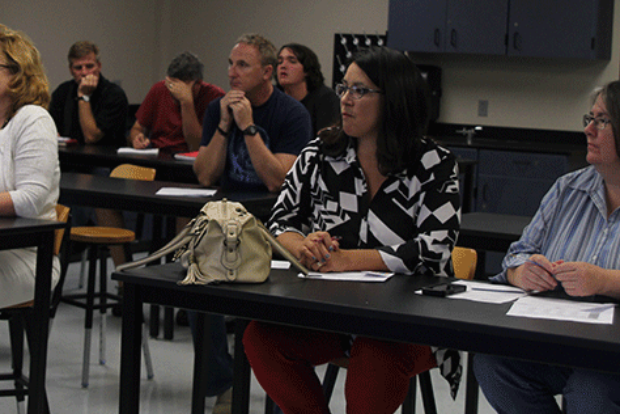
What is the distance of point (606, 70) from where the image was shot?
8.47m

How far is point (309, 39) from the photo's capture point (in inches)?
370

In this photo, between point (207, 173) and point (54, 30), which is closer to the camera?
point (207, 173)

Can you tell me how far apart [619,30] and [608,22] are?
10 centimetres

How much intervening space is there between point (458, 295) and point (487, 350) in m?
0.35

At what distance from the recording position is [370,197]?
10.8ft

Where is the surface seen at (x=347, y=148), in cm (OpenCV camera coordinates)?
(10, -16, 332)

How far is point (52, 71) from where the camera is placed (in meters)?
8.93

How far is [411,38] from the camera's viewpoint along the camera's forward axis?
8672 millimetres

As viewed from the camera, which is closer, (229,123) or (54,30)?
(229,123)

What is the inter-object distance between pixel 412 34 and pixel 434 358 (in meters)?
5.88

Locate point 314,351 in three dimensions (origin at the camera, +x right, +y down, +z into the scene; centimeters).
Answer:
(1, 37, 304)

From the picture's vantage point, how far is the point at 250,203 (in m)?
4.63

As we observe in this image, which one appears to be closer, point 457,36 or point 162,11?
point 457,36

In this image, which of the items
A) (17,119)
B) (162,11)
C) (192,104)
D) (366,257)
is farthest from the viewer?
(162,11)

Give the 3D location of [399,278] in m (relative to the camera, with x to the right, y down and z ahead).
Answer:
(0.23, 0.18, 3.06)

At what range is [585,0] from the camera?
26.7 feet

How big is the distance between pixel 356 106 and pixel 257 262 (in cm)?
62

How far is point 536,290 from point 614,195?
349mm

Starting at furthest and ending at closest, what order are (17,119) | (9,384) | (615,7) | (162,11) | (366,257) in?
1. (162,11)
2. (615,7)
3. (9,384)
4. (17,119)
5. (366,257)

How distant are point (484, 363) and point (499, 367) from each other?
0.04m

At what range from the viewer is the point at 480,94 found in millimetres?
8885

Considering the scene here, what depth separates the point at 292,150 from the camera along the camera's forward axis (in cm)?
506
